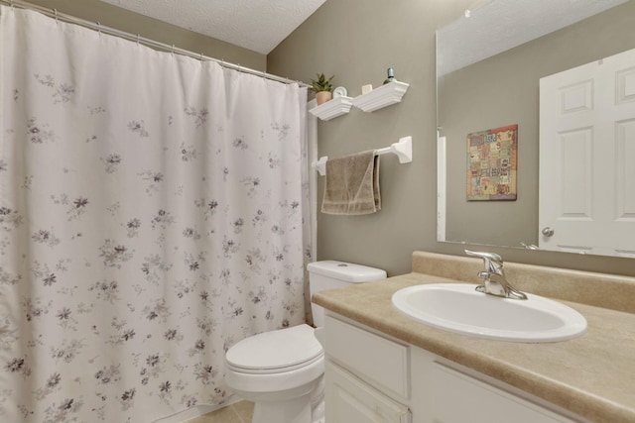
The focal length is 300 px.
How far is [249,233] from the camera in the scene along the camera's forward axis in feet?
5.82

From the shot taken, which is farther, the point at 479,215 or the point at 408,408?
the point at 479,215

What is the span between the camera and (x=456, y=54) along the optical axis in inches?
47.9

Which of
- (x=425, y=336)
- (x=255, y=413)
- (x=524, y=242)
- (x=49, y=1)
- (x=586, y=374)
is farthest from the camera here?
(x=49, y=1)

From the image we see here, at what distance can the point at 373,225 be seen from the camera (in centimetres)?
160

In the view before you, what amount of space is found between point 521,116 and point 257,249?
4.63ft

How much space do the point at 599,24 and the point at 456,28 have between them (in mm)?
471

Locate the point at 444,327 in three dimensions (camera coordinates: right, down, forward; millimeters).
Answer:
(291, 265, 688)

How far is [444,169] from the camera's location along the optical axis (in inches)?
49.7

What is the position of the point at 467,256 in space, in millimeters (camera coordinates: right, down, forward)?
(594, 176, 1190)

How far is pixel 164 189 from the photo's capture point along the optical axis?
1.54 meters

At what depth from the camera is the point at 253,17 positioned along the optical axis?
2.01 m

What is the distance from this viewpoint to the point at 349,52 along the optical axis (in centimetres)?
173

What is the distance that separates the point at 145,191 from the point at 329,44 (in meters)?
1.38

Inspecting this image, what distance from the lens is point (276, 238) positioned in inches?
73.0

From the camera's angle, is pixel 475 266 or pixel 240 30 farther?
pixel 240 30

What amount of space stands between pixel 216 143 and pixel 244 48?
1.20m

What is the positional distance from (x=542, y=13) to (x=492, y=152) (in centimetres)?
46

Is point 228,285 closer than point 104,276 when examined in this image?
No

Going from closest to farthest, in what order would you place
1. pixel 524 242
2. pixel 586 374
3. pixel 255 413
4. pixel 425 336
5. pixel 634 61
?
pixel 586 374 < pixel 425 336 < pixel 634 61 < pixel 524 242 < pixel 255 413

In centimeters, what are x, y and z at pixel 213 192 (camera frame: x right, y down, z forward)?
(-56, -10, 163)

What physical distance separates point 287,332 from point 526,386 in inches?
46.2

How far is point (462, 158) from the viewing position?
1.20 meters
